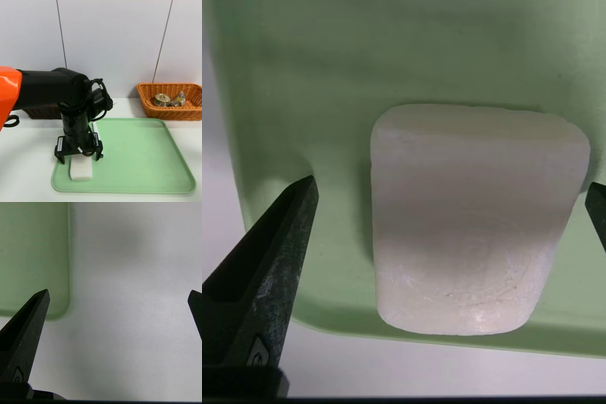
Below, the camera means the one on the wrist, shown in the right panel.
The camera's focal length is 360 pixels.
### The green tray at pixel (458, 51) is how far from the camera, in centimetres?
~10.3 cm

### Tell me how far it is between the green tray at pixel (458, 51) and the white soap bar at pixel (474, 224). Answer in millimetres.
~50 mm

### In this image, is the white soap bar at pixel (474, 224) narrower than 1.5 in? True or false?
false

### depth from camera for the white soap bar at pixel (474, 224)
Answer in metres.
~0.107 m

